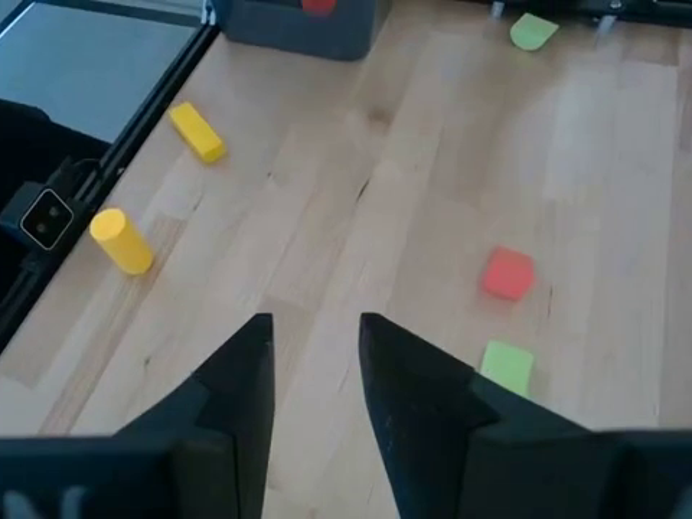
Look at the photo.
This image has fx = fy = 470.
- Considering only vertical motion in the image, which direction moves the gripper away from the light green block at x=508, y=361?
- Up
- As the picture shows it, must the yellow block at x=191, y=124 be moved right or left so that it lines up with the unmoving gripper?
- Right
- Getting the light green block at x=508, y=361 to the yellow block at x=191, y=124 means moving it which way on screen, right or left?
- Left
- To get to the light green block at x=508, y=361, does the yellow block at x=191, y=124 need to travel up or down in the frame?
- Down
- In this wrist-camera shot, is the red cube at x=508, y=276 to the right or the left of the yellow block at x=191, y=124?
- Right
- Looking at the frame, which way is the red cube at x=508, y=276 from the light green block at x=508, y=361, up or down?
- Up
